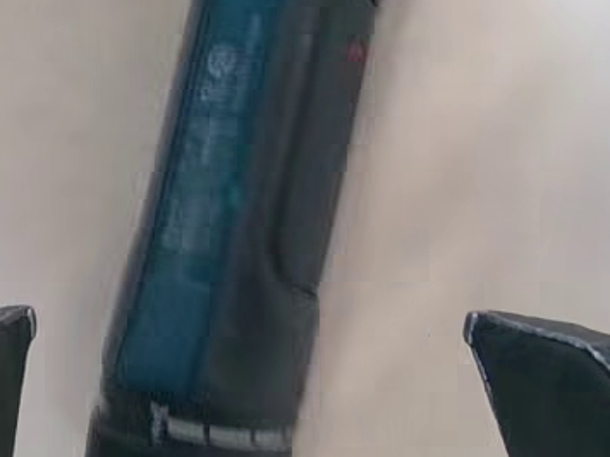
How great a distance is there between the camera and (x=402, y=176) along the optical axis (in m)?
0.149

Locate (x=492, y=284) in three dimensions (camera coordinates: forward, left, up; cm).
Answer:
(14.8, -3.9, -1.2)

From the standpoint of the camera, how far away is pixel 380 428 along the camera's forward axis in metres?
0.140

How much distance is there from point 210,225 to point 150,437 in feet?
0.116

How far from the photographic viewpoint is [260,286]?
113 mm

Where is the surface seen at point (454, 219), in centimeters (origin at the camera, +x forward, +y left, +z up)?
(14.9, -3.2, 0.2)

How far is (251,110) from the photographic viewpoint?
0.111m

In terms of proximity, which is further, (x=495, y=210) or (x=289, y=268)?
(x=495, y=210)

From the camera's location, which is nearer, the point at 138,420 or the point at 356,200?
the point at 138,420

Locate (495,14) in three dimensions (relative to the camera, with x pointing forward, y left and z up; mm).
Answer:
(154, -41, 46)

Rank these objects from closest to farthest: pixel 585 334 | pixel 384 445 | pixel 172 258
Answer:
1. pixel 585 334
2. pixel 172 258
3. pixel 384 445

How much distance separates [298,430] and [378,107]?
0.232ft

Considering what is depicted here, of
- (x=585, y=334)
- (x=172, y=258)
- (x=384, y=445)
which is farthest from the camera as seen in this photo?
(x=384, y=445)

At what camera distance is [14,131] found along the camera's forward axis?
5.66 inches

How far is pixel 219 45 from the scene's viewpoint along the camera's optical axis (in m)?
0.114

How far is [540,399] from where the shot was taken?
88 mm

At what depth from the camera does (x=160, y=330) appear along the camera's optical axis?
4.21 inches

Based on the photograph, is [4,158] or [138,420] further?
[4,158]

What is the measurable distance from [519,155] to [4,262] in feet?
0.375

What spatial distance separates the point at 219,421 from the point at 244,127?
0.158 ft

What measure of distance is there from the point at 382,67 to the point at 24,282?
9.1cm

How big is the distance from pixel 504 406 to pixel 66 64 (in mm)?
113

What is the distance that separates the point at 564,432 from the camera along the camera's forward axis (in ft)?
0.271
